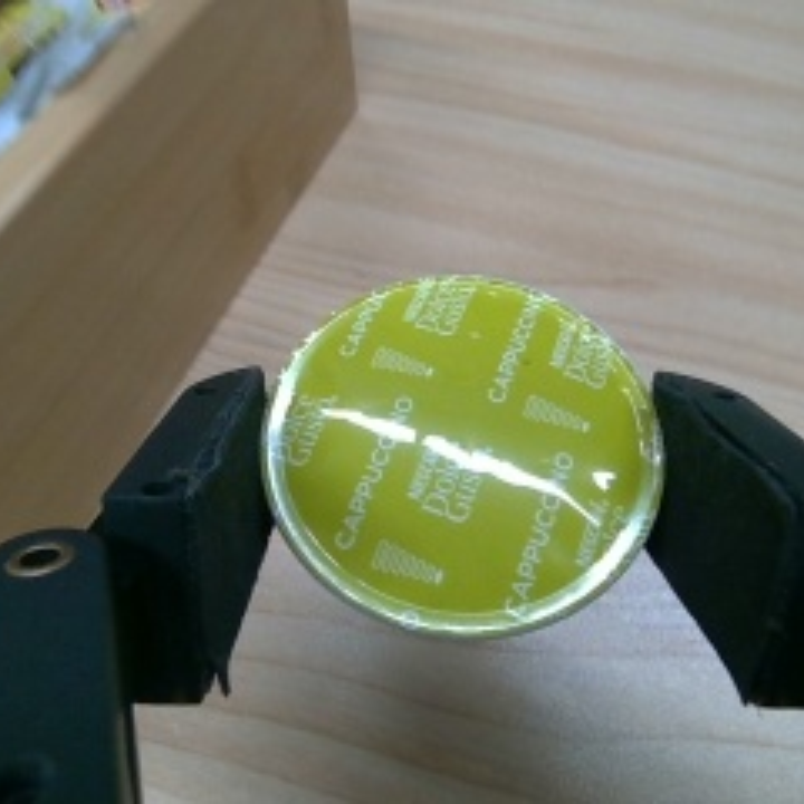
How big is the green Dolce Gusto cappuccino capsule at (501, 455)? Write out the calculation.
Physical size ≈ 4.5 cm
Edges: (266, 455), (661, 455)
Apparent size = 661 − 266 = 395 px
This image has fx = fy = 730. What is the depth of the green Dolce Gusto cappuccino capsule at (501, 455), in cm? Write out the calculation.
Depth = focal length × physical size ÷ apparent size = 730 × 4.5 ÷ 395 = 8.3 cm
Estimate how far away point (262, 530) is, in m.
0.09
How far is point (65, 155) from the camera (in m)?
0.13
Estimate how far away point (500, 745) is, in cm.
14.4
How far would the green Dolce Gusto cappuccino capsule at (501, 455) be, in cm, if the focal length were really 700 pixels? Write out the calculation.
Depth = focal length × physical size ÷ apparent size = 700 × 4.5 ÷ 395 = 8.0 cm
